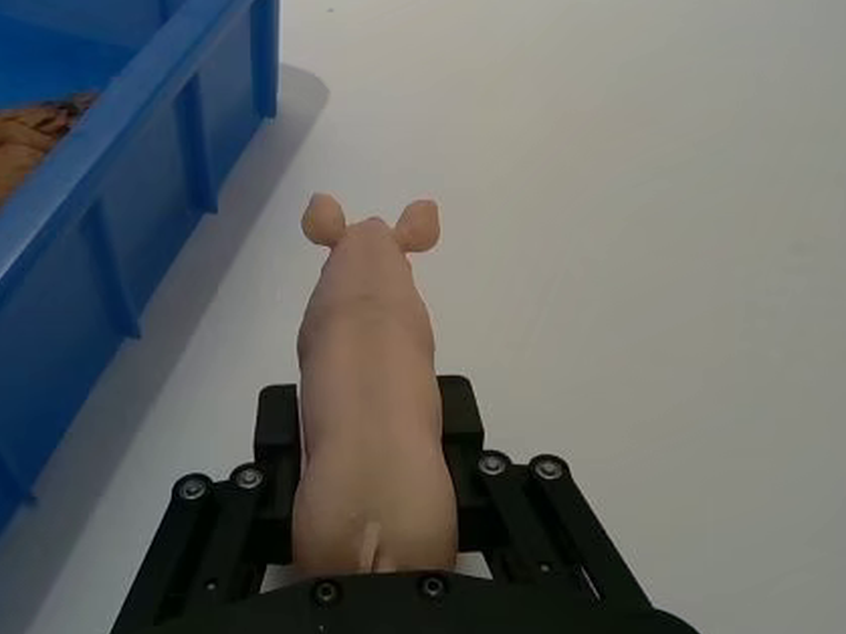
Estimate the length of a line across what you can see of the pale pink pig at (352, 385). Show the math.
True span ~ 2.6 cm
Edges: (299, 385), (437, 385)
Span in pixels = 437 - 299 = 138 px
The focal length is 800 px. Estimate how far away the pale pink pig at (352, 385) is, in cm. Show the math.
Depth = focal length * true span / span in pixels = 800 * 2.6 / 138 = 15.1 cm
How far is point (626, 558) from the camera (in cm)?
17.7
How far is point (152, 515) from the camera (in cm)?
17.7
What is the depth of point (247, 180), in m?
0.250
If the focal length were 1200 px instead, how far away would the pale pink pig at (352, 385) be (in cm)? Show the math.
Depth = focal length * true span / span in pixels = 1200 * 2.6 / 138 = 22.6 cm
